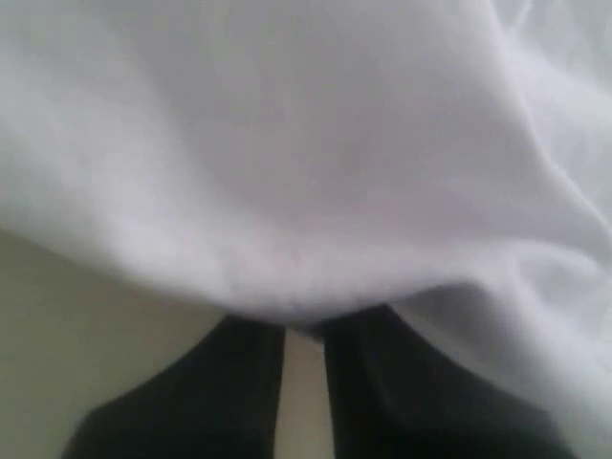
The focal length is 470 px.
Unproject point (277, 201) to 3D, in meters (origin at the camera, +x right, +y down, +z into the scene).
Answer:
(-0.007, -0.002, 0.131)

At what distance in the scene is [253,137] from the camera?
124mm

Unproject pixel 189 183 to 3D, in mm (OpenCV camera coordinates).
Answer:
(-29, -6, 120)

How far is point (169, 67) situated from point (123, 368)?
3.00 inches

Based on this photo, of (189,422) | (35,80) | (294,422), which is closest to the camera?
(189,422)

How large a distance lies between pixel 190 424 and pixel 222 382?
0.01 m

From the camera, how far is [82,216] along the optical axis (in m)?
0.11

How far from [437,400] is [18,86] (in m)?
0.10

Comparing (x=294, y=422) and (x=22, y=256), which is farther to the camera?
(x=294, y=422)

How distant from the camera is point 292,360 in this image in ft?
0.45

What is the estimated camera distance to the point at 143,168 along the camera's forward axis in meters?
0.11

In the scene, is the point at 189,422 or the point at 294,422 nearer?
the point at 189,422

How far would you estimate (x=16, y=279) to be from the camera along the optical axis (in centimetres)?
10.9

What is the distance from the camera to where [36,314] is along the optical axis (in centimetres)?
11.2

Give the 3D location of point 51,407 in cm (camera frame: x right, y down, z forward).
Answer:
(-6.4, 5.0, 12.0)

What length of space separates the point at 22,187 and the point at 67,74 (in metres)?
0.03

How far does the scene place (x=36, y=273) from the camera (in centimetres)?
11.0

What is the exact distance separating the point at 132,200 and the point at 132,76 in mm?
29

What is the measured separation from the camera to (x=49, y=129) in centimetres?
10.6

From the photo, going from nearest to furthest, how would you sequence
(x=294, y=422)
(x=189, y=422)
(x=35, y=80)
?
(x=189, y=422)
(x=35, y=80)
(x=294, y=422)

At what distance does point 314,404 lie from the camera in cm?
14.1

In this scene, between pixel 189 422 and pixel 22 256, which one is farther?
pixel 22 256
